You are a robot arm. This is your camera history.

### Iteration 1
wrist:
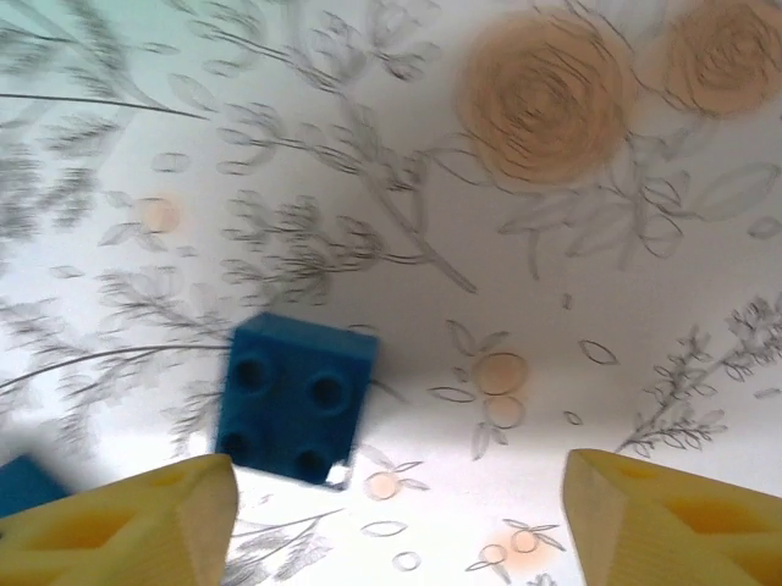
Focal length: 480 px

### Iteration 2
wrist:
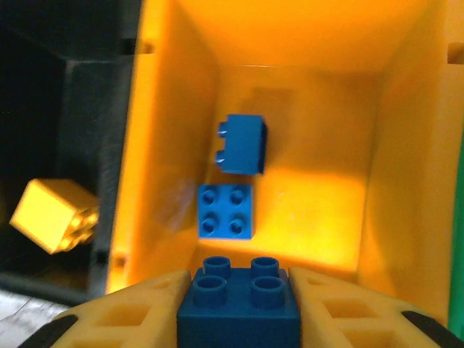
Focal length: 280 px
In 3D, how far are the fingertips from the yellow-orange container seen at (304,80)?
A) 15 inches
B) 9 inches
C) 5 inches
C
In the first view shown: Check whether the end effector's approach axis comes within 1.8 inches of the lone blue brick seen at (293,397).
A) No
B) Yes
B
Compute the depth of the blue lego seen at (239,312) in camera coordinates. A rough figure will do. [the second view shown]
3 inches
